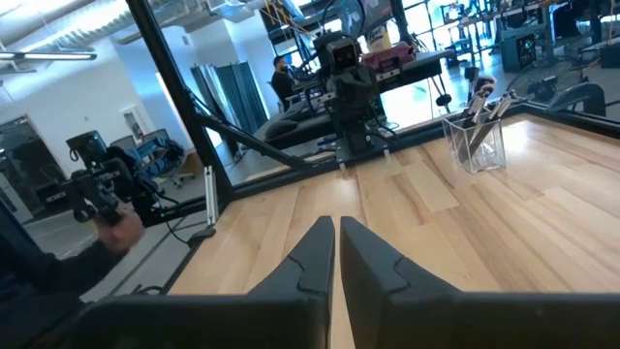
Input: Is the spot at pixel (x=459, y=208) set back farther from the camera than the spot at pixel (x=356, y=144)? Answer yes or no.
Output: No
Input: How do the spot at pixel (x=569, y=260) and the spot at pixel (x=523, y=38) compare, which is closer to the camera?
Output: The spot at pixel (x=569, y=260)
Input: What distance is the spot at pixel (x=564, y=235) from the camera at (cm)? No need to be exact.
Output: 33 cm
Input: In this photo, does the spot at pixel (x=53, y=28) lie less than 600 cm from the point the shot was taken from? Answer yes or no.
Output: Yes
Input: How far back from the lens is the spot at pixel (x=253, y=56) (cm)? No need to be exact.
Output: 484 cm
Input: what is distance between the spot at pixel (x=523, y=38) and the spot at pixel (x=459, y=208)
I need it in cm. No need to be exact.
Output: 427 cm
